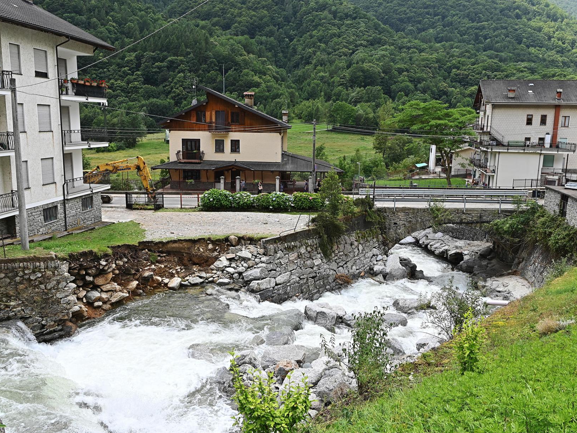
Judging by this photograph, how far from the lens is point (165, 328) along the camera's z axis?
18.0 m

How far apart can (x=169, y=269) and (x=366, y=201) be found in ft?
46.8

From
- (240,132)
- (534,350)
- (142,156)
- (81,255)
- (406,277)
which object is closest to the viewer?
(534,350)

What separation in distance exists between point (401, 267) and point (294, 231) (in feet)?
26.1

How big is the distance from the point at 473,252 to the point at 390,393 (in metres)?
25.7

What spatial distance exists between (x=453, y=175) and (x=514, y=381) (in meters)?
56.4

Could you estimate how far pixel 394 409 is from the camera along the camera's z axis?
9047mm

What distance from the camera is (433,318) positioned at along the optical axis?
2038 cm

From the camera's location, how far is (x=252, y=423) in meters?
7.58

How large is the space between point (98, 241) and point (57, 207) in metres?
4.15

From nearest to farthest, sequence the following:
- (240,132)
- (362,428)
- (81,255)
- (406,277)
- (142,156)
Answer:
(362,428)
(81,255)
(406,277)
(240,132)
(142,156)

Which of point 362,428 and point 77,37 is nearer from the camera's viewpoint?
point 362,428

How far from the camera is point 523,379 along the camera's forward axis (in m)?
8.50

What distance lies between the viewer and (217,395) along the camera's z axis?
547 inches

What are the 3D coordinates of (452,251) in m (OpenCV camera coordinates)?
(12.08, 2.58, 33.57)

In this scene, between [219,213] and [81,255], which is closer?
[81,255]

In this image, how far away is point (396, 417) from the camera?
8572 mm

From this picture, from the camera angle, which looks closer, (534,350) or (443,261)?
(534,350)

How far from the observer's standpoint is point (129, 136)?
5732 cm

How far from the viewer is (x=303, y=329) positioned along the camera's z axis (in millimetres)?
19536

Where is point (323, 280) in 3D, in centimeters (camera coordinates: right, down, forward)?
(198, 358, 2582)

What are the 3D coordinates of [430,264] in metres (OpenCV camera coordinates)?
(10.09, 3.38, 32.57)

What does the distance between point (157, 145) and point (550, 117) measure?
58.6m
